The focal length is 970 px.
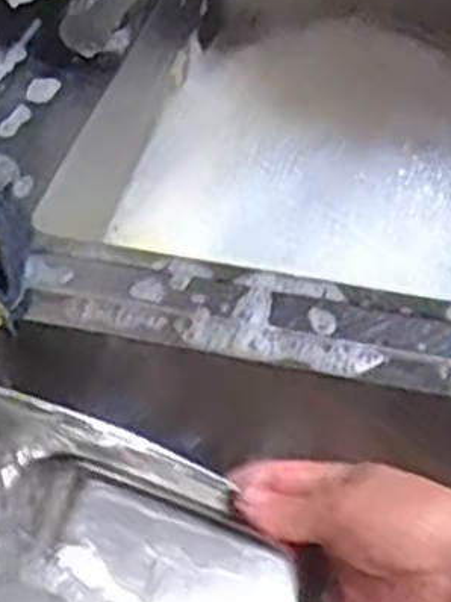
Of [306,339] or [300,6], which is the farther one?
[300,6]

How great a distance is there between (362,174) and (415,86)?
0.858ft

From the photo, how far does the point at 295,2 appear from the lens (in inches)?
42.64

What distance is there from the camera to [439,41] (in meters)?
1.06

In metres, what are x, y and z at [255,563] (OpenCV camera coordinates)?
(0.013, 0.114, 0.442)

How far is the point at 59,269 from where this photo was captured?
0.68 m

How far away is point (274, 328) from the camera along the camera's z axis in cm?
64.0

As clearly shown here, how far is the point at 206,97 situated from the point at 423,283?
1.139 ft

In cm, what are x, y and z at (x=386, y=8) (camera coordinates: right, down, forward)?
(18.1, -32.9, 106.1)

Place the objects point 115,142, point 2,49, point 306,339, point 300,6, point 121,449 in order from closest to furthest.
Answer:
point 121,449 < point 306,339 < point 2,49 < point 115,142 < point 300,6

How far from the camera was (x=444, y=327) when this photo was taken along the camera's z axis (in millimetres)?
634

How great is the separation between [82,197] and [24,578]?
62.6 centimetres

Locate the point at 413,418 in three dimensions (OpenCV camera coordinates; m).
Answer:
(0.121, 0.075, 0.627)

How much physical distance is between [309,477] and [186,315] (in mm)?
192

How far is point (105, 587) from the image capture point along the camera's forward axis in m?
0.40

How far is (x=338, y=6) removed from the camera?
42.18 inches

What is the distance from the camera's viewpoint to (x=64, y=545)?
40.8cm

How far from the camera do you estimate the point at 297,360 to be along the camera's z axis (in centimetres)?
62.6

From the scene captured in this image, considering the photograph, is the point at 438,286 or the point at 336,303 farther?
the point at 438,286

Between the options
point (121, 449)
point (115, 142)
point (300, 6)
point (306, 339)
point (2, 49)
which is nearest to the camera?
point (121, 449)

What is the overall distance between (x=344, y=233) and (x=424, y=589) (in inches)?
19.73
